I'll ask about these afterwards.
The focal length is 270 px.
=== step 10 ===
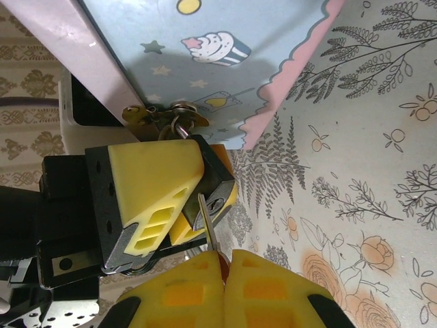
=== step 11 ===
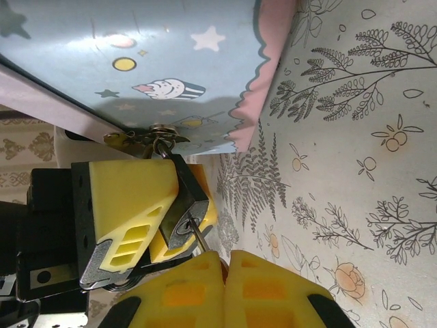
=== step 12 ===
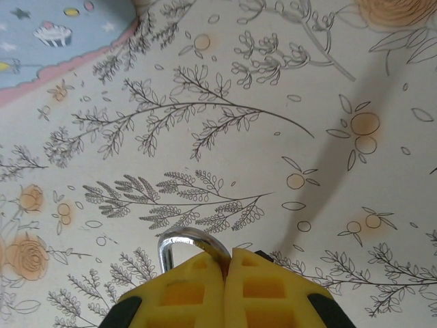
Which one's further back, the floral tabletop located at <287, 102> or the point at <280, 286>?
floral tabletop located at <287, 102>
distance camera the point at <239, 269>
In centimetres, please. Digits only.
7.6
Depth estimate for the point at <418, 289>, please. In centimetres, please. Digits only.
12.0
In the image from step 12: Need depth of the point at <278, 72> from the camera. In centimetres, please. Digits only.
13.6
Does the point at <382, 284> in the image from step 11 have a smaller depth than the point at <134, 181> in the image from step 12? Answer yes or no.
yes
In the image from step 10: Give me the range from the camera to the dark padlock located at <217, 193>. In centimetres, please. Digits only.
10.6
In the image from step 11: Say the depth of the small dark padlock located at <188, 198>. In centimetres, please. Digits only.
10.4
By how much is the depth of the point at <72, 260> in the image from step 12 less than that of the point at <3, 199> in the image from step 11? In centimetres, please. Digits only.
43.9
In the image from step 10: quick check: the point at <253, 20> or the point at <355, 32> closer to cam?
point at <253, 20>
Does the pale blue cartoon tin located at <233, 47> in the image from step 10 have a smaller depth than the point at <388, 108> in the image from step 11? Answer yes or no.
yes
